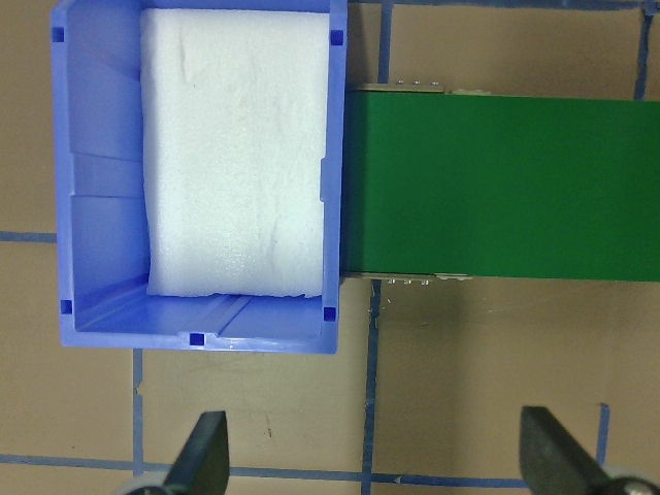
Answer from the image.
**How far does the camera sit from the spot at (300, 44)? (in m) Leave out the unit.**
0.424

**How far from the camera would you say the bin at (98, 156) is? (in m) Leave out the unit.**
0.373

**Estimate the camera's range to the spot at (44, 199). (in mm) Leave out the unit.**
478

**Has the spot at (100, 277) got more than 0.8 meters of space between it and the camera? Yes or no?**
No

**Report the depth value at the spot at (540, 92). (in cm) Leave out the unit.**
45.7

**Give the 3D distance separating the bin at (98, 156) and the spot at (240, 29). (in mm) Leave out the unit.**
168

